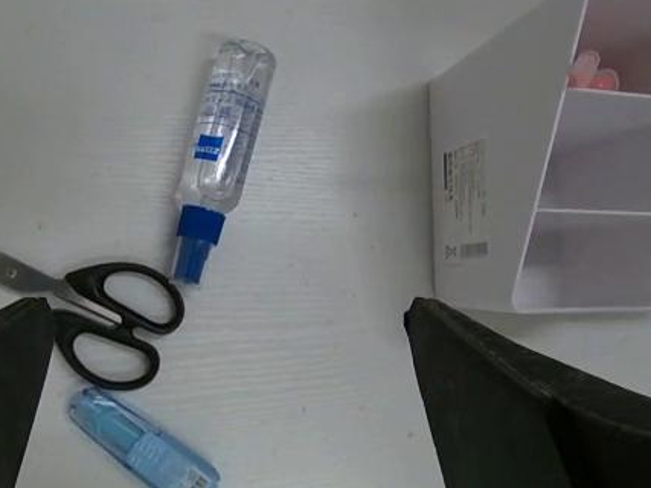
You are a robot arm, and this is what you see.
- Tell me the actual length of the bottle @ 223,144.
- Approx. 129 mm.
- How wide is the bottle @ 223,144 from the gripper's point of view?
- Approx. 31 mm.
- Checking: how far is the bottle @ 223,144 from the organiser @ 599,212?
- Approx. 183 mm.
